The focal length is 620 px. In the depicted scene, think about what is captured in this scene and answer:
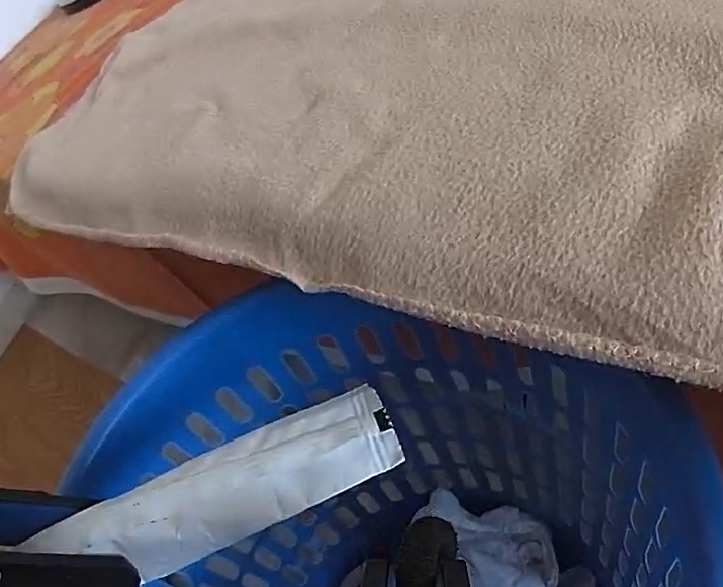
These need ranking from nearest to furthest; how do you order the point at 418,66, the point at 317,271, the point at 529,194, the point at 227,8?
the point at 529,194, the point at 317,271, the point at 418,66, the point at 227,8

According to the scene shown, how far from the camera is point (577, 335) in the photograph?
0.13 metres

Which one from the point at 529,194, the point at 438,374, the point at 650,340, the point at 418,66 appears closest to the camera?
the point at 650,340

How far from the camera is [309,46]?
253 mm

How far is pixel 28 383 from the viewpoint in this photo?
28.39 inches

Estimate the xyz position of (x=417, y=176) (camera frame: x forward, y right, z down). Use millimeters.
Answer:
(173, 15, -33)

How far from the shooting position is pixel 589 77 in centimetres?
17.9

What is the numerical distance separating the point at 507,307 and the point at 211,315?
146 millimetres

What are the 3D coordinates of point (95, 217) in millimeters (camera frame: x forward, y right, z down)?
(253, -115, -37)

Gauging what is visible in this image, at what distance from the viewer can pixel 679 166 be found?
0.15m

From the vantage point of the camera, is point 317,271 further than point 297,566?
No

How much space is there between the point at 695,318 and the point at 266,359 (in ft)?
0.61

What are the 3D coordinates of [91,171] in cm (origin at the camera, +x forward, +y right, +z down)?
(26.7, -12.4, -6.1)

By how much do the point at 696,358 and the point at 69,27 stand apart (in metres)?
0.67

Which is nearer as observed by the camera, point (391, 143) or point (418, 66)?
point (391, 143)

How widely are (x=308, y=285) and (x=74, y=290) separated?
46.9 cm

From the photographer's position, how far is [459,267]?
153mm

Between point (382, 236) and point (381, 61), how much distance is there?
0.306 feet

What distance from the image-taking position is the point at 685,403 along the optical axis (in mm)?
158

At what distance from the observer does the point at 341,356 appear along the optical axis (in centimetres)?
27.5

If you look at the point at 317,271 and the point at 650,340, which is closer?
the point at 650,340

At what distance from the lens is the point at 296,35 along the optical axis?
0.26 m
